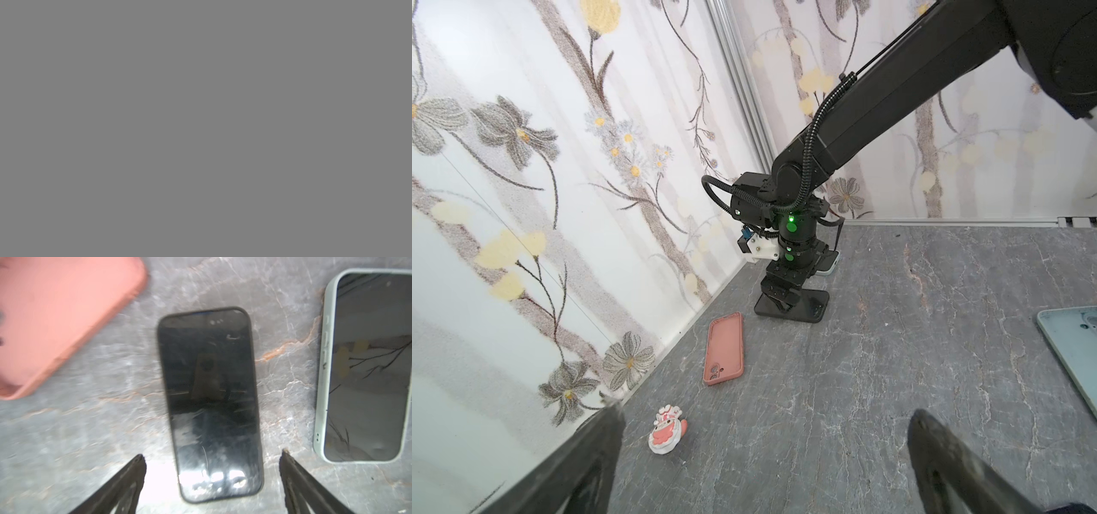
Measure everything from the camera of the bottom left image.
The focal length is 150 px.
The dark phone at <209, 402> is approximately 2.9 inches in width.
Based on the photo, the length of the dark phone at <209, 402> is estimated at 5.9 inches.
